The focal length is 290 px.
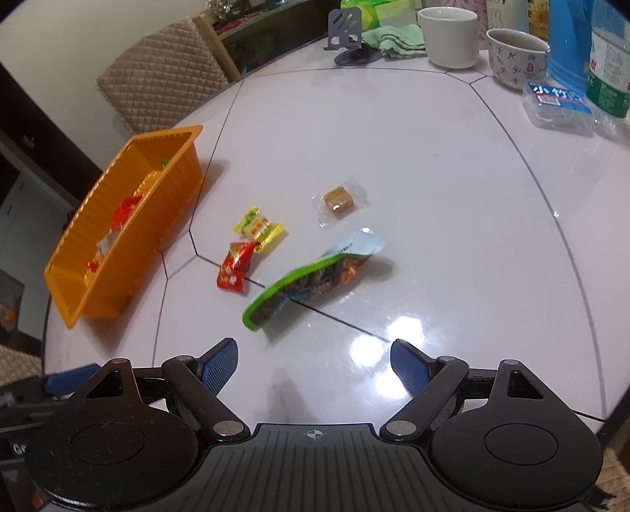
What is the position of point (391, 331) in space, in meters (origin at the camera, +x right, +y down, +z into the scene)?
(0.053, 0.041, 0.197)

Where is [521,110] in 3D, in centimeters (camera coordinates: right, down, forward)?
(24.6, -19.2, 24.5)

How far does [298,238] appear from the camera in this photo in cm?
25.9

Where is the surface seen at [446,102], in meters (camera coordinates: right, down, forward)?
(0.157, -0.203, 0.284)

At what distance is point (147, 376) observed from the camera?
7.9 cm

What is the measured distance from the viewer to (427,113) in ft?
0.93

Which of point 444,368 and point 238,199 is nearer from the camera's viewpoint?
point 444,368

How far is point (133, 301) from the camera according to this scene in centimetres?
30.1

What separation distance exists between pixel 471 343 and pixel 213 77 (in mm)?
1180

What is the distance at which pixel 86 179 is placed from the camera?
7.276 feet

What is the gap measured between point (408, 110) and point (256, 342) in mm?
298

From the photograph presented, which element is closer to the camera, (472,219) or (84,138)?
(472,219)

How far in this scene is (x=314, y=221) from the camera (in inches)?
10.32

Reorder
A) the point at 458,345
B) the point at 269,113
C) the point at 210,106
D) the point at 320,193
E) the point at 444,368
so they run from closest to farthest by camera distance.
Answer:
the point at 444,368 → the point at 458,345 → the point at 320,193 → the point at 269,113 → the point at 210,106

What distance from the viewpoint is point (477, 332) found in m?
0.18

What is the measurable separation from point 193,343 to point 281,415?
0.357 ft

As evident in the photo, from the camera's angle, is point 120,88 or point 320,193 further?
point 120,88

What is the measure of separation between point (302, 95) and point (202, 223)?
0.24 metres

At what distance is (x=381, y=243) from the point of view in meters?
0.20

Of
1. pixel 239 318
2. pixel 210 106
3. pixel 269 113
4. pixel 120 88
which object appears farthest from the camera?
pixel 120 88

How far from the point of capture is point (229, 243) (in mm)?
286

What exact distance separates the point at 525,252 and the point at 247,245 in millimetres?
230

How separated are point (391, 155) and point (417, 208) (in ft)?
0.24
